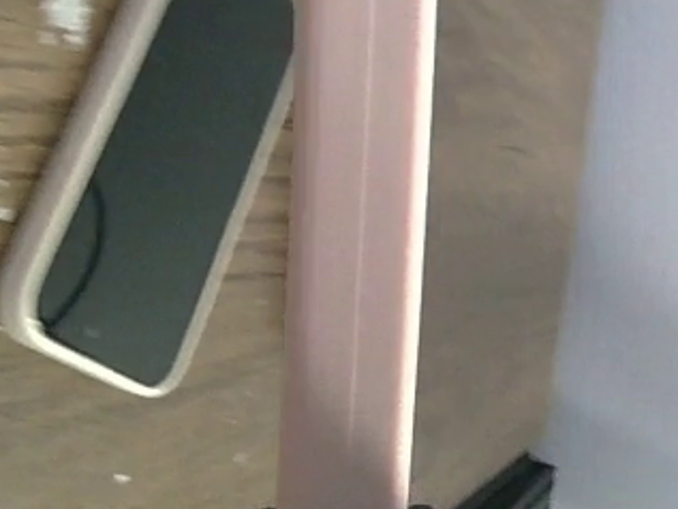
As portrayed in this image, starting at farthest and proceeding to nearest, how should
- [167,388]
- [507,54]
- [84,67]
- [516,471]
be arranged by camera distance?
[516,471]
[507,54]
[167,388]
[84,67]

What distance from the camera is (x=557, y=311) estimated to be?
758 mm

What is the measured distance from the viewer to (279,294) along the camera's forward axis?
34.2 centimetres

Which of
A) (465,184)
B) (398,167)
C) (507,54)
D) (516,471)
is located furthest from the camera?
(516,471)

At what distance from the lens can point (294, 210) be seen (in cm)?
7.2

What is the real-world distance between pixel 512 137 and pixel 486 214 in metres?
0.062

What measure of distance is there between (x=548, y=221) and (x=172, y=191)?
0.490 m

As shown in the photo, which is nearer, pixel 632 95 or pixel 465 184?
pixel 465 184

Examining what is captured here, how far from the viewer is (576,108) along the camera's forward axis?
0.715 meters

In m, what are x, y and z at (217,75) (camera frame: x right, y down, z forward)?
(-0.039, -0.057, 0.267)

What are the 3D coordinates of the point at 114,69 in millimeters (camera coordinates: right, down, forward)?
(-62, -51, 232)

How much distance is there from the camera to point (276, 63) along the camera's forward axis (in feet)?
0.971

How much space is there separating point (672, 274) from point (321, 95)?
30.47 inches

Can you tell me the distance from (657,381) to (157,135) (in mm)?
661

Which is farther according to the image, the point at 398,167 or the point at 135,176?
the point at 135,176

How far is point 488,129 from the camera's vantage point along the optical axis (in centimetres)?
53.6

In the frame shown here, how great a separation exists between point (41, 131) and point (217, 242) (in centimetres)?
7.5

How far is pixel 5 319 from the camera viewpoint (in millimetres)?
216

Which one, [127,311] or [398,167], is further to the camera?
[127,311]

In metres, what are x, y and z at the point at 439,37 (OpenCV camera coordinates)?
(0.053, -0.116, 0.447)

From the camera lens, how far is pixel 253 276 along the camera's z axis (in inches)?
12.78

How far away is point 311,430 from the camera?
0.072m
